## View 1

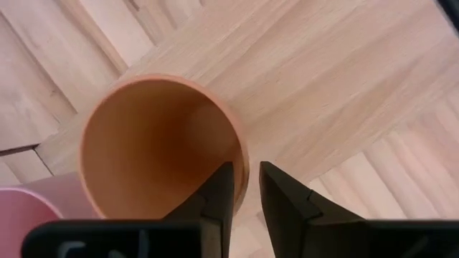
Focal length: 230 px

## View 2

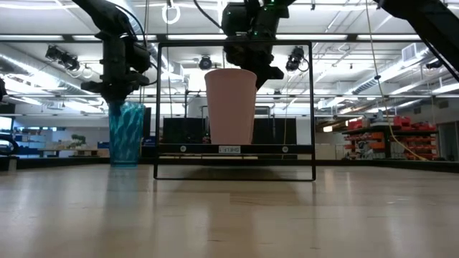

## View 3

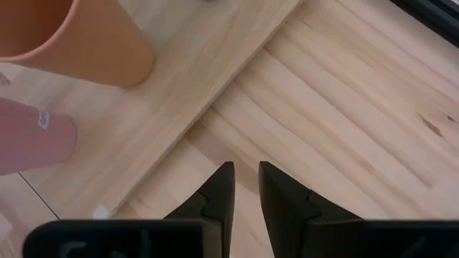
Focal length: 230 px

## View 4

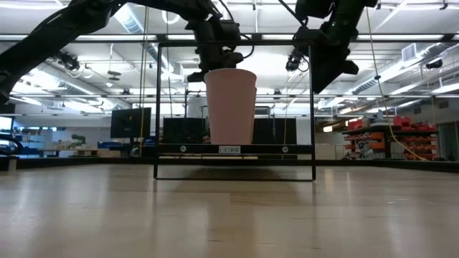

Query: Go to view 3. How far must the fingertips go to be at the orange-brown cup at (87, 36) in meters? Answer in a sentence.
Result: I'd put it at 0.129 metres.
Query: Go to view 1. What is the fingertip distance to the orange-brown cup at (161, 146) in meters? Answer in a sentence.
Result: That's about 0.090 metres.
